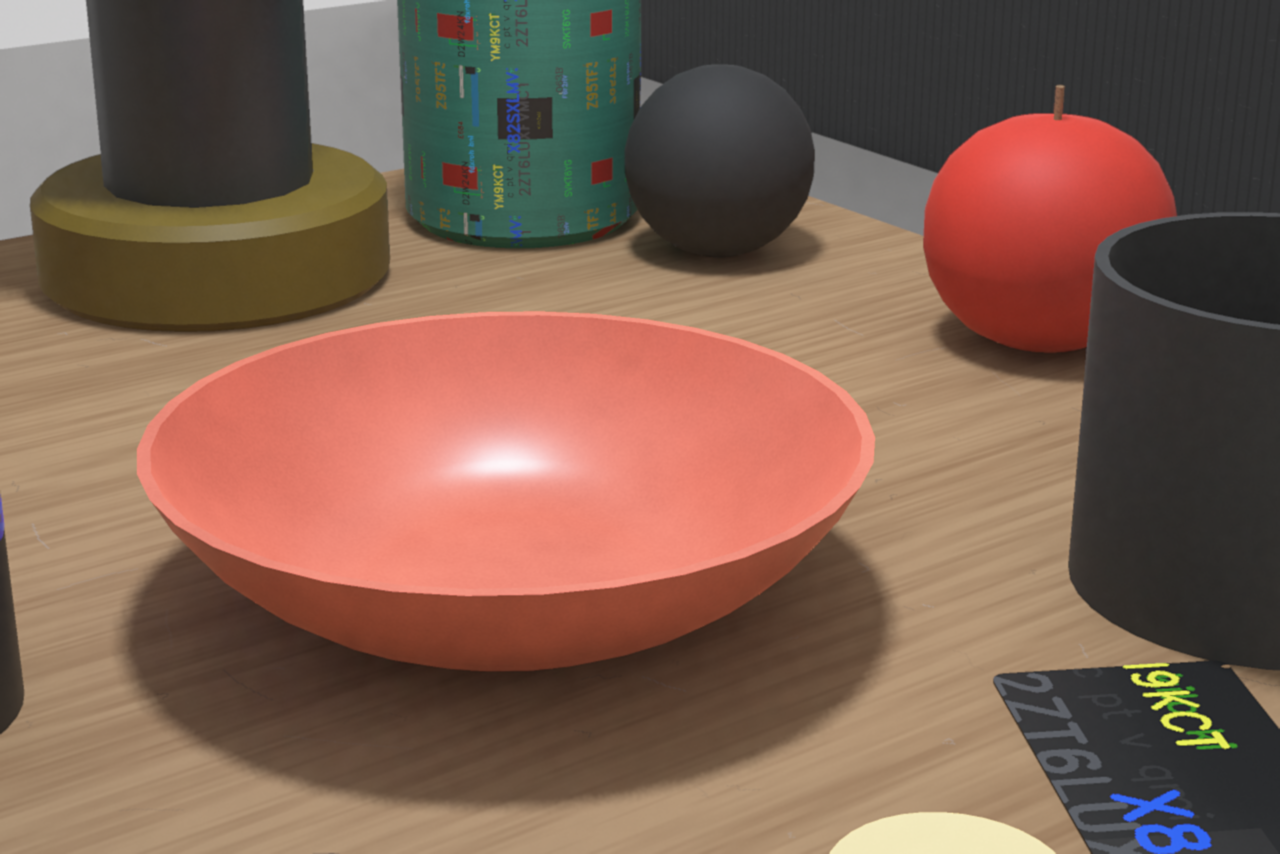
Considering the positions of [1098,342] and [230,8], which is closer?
[1098,342]

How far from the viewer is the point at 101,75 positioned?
68.0 cm

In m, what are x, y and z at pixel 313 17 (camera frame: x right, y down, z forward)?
(-0.850, -1.066, 5.510)

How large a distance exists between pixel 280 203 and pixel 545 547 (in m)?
0.217

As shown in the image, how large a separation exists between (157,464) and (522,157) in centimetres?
28.7

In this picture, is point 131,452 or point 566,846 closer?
point 566,846

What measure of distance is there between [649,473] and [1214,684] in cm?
15.4

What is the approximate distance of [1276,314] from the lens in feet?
1.729

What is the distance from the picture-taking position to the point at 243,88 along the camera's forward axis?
67.2cm

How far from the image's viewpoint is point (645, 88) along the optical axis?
15.668 ft

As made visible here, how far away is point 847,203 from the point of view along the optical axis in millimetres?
3923

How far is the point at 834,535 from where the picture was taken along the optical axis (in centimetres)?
53.5

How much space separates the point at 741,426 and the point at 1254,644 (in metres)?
0.139

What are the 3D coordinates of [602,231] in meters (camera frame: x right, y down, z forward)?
(-0.014, -0.071, 0.765)

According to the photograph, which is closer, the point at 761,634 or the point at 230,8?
the point at 761,634

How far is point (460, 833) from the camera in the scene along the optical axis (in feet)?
1.343

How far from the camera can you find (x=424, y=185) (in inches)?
29.87
